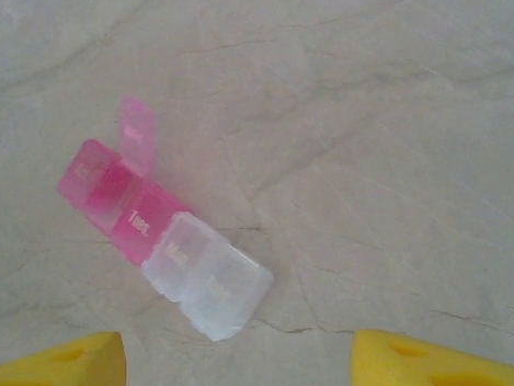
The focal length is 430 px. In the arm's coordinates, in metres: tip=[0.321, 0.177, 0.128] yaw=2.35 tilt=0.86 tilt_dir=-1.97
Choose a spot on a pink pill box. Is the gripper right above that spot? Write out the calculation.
Pink pill box: at (218, 285)
Going straight down, the gripper lands at: (341, 342)
Error right in the picture: about -0.050 m
Error up in the picture: about 0.026 m
Picture right, in the arm's axes = (cos(yaw), sin(yaw)) = (cos(2.35), sin(2.35)) = (-0.703, 0.711)
Picture up, in the arm's axes = (-sin(yaw), cos(yaw)) = (-0.711, -0.703)
Move = error right * picture right + error up * picture up = -0.050 * (-0.703, 0.711) + 0.026 * (-0.711, -0.703) = (0.017, -0.054) m
New position = tip + move = (0.321, 0.177) + (0.017, -0.054) = (0.338, 0.123) m
Length of the move = sqrt(0.017^2 + (-0.054)^2) = 0.057 m
Lined up (within 0.02 m)? 0.057 >= 0.02, so no
